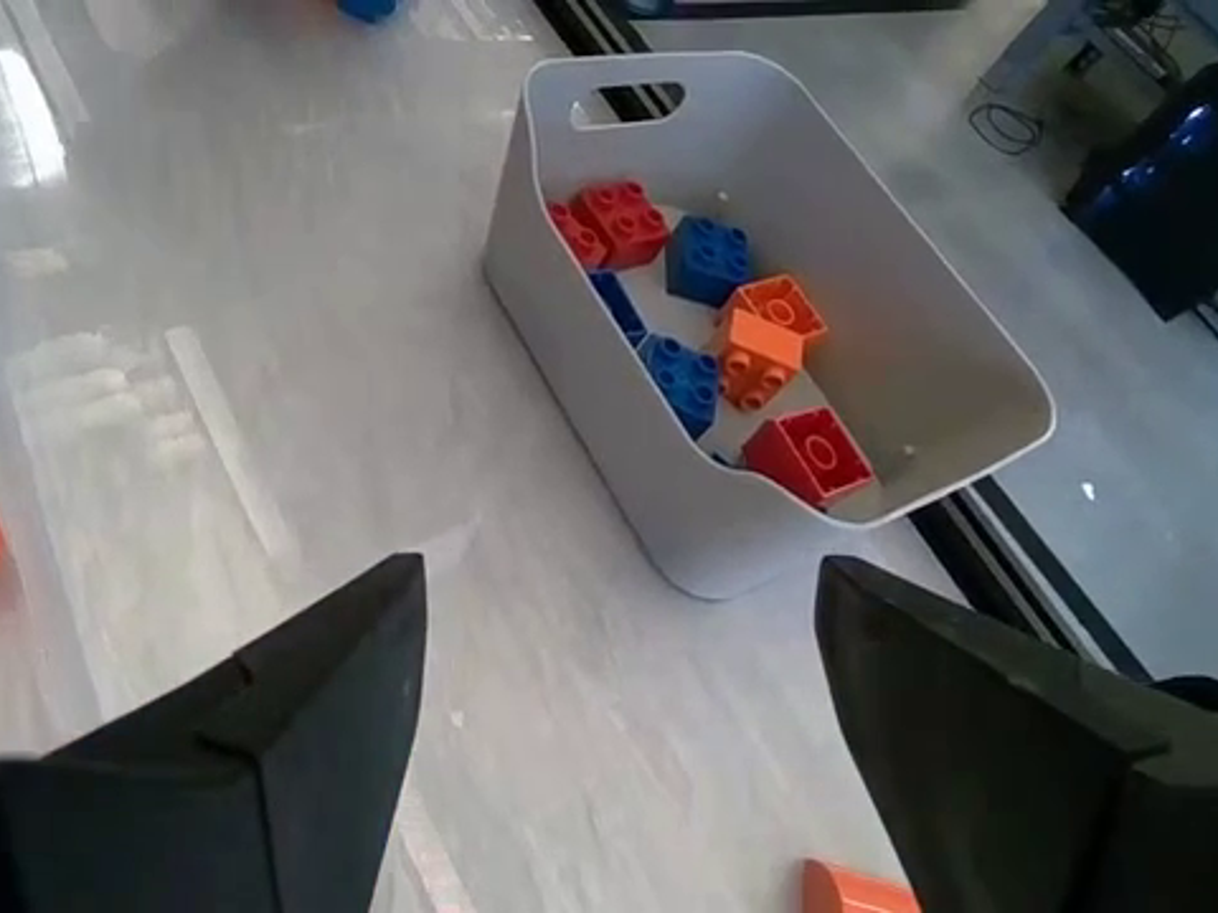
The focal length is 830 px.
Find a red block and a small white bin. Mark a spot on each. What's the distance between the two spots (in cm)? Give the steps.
Red block: pixel (803, 452), depth ≈ 28.5 cm
Small white bin: pixel (932, 389), depth ≈ 32.6 cm
Difference in the image plane ≈ 7.0 cm
Depth difference = 32.6 - 28.5 = 4.1 cm
Distance = sqrt(difference in the image plane^2 + depth difference^2) = sqrt(7.0^2 + 4.1^2) = 8.1 cm
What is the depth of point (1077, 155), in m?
2.54
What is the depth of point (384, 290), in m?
0.32
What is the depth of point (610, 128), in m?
0.33
